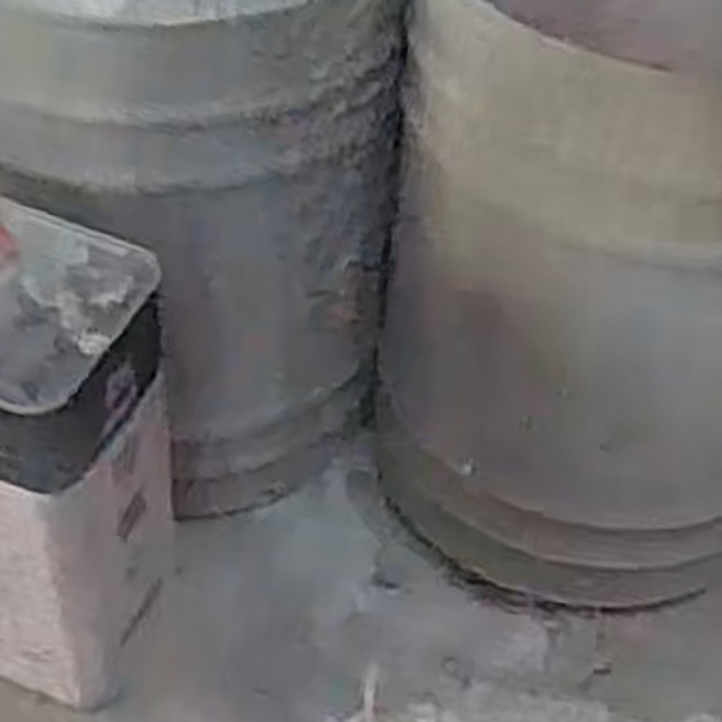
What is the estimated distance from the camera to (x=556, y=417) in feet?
2.101

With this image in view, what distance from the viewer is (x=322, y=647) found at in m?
0.722

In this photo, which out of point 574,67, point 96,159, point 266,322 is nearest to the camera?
point 574,67

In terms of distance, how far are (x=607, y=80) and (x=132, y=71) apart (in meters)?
0.201

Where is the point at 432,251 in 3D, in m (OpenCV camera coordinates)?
(0.035, -0.054, 0.622)

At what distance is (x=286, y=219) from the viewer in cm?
63.1

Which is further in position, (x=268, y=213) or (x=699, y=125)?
(x=268, y=213)

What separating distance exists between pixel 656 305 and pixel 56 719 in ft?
1.270

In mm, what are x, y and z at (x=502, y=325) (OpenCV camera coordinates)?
(69, -17, 617)

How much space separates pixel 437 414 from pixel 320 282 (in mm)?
95

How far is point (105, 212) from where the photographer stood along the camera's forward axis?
23.79 inches

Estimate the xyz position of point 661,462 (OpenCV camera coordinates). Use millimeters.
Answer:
(150, 51, 630)

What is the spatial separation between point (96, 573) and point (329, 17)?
0.278 metres

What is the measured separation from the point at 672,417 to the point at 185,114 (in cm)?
27.1

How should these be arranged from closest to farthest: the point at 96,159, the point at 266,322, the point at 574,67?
the point at 574,67, the point at 96,159, the point at 266,322

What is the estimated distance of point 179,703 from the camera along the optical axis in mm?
694

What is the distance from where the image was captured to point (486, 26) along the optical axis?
519 millimetres

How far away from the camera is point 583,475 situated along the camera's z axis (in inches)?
25.82

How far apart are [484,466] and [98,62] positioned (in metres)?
0.292

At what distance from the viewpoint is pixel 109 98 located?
0.557m

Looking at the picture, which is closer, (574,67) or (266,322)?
(574,67)

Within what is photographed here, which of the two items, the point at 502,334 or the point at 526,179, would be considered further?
the point at 502,334

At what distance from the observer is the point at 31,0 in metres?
0.549
